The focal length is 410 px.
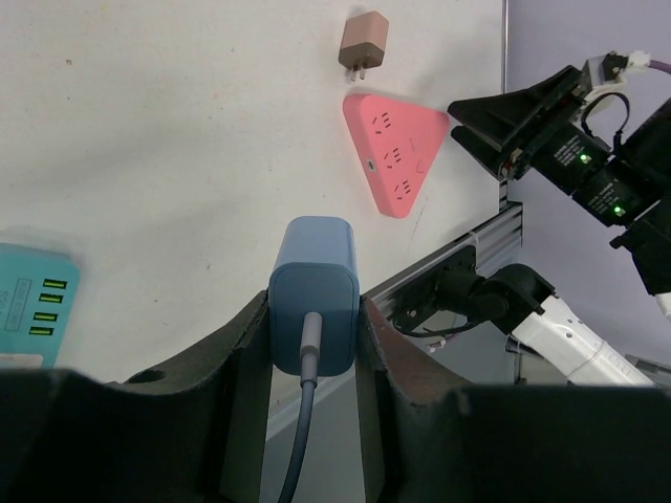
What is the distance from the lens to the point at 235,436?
89 millimetres

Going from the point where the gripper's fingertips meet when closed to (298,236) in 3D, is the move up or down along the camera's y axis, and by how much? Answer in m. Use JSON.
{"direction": "up", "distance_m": 0.024}

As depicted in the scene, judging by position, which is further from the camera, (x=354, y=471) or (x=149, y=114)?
(x=354, y=471)

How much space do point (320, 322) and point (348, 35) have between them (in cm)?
36.9

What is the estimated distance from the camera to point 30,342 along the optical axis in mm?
256

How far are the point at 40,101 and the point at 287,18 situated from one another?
21.6 centimetres

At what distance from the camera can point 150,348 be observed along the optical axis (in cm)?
34.1

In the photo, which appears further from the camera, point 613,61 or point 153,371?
point 613,61

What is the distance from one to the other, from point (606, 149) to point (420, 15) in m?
0.26

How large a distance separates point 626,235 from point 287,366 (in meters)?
0.39

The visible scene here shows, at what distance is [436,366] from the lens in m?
0.09

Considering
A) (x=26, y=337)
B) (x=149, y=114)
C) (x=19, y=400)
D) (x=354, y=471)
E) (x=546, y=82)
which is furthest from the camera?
(x=354, y=471)

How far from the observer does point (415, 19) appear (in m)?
0.48

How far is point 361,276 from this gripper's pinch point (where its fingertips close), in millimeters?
360

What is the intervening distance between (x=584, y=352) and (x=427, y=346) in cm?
22.3

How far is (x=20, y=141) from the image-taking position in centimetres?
25.7

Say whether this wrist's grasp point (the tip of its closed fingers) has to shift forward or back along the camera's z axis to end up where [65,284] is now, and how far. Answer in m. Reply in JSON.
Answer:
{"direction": "forward", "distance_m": 0.115}

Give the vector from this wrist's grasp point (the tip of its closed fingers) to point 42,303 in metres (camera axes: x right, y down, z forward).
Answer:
(-0.178, 0.013, 0.106)

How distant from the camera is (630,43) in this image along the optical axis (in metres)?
0.58

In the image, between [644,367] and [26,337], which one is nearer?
[26,337]

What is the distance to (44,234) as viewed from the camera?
275mm

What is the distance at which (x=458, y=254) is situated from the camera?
2.094 ft

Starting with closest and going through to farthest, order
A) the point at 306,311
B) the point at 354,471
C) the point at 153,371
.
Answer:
the point at 153,371, the point at 306,311, the point at 354,471

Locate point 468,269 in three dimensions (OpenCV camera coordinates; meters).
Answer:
(0.218, 0.025, 0.666)

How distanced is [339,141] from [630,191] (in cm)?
28.9

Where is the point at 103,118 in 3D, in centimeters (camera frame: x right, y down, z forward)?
(-16.2, -9.5, 28.5)

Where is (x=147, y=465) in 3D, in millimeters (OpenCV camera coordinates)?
(-25, 28, 54)
